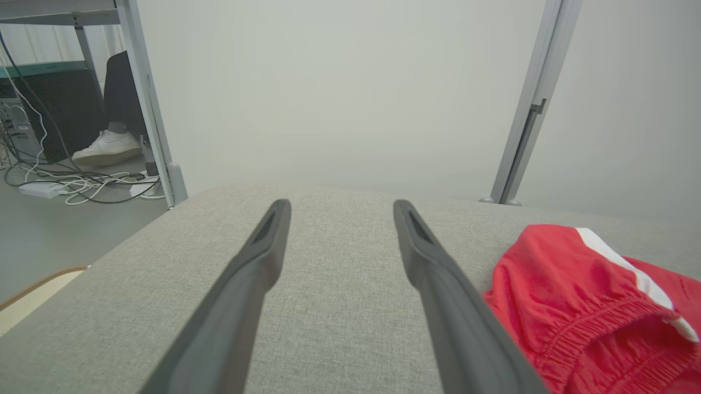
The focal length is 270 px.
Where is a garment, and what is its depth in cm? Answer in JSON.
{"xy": [122, 108], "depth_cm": 134.8}
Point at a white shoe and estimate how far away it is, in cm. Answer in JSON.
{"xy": [115, 146], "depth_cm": 129.6}
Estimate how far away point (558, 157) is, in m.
0.65
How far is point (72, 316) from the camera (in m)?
0.23
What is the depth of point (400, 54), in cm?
60.8
